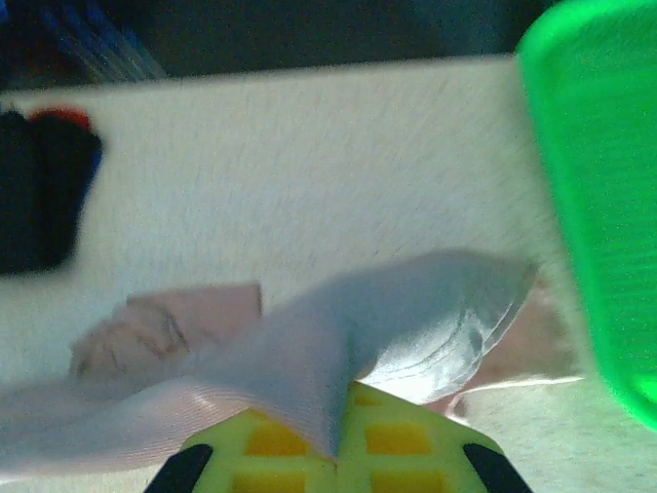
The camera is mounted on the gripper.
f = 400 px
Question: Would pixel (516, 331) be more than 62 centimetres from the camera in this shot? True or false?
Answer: false

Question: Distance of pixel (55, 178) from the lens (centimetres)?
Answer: 51.6 centimetres

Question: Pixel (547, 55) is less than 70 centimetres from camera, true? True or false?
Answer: true

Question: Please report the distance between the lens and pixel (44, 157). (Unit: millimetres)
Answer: 509 millimetres

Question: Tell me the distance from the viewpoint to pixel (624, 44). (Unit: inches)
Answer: 15.2 inches

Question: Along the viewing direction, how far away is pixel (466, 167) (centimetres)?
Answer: 43.9 centimetres

